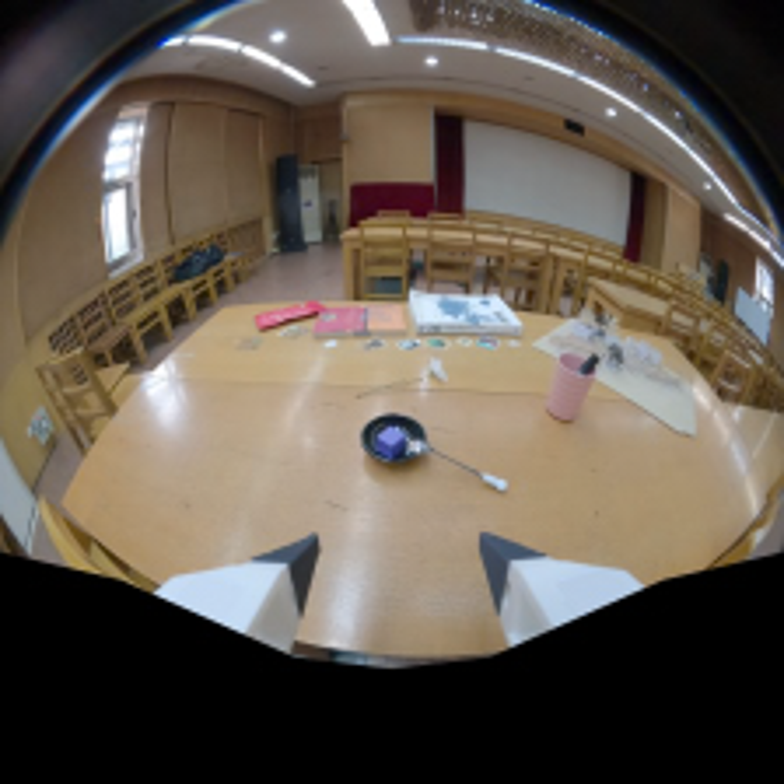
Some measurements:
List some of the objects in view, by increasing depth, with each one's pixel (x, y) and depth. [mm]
1. purple cube: [390, 442]; 410 mm
2. pink cup: [568, 390]; 461 mm
3. black round bowl: [411, 428]; 464 mm
4. pink book: [330, 323]; 754 mm
5. red packet: [271, 320]; 798 mm
6. wooden chair: [383, 253]; 2366 mm
7. wooden chair: [523, 271]; 2403 mm
8. wooden chair: [449, 257]; 2412 mm
9. white projection screen: [519, 173]; 4201 mm

